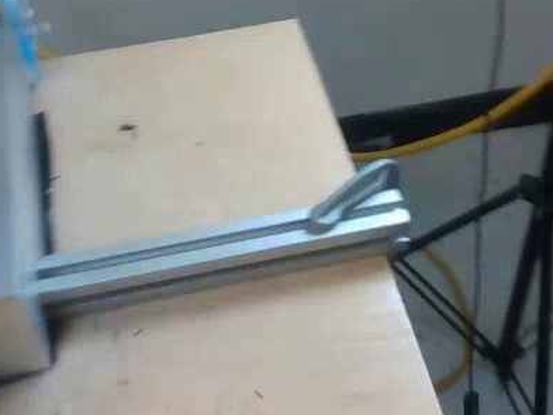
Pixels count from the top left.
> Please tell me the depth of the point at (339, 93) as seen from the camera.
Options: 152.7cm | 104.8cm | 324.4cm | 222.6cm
152.7cm
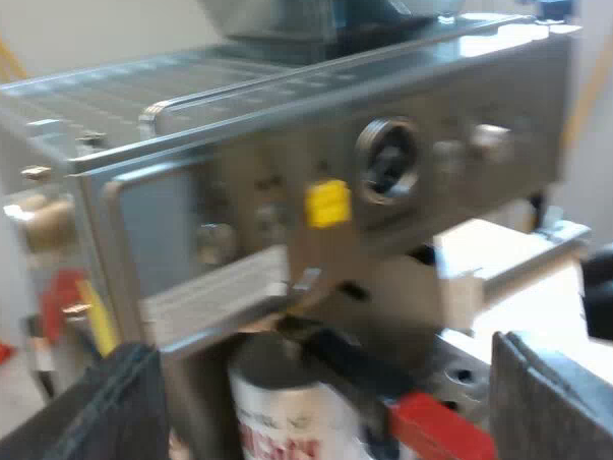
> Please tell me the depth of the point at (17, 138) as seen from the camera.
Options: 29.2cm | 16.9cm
29.2cm
